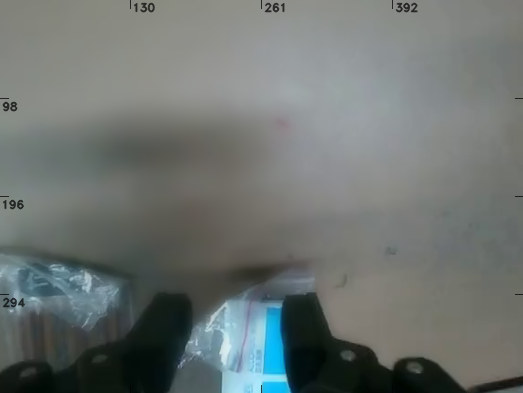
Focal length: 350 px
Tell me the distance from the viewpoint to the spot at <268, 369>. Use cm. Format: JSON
{"result_cm": 22.0}

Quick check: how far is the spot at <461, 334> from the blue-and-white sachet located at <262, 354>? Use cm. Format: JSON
{"result_cm": 13.1}

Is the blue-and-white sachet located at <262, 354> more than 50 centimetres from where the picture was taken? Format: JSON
{"result": false}

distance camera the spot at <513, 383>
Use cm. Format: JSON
{"result_cm": 23.5}

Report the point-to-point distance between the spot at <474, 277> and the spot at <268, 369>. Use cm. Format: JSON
{"result_cm": 14.2}

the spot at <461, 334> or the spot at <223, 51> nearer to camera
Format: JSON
{"result": "spot at <223, 51>"}

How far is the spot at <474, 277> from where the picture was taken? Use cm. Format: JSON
{"result_cm": 22.1}

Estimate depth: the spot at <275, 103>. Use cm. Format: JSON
{"result_cm": 19.2}

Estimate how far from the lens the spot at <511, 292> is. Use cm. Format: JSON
{"result_cm": 22.5}

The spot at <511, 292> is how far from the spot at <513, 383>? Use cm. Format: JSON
{"result_cm": 6.5}

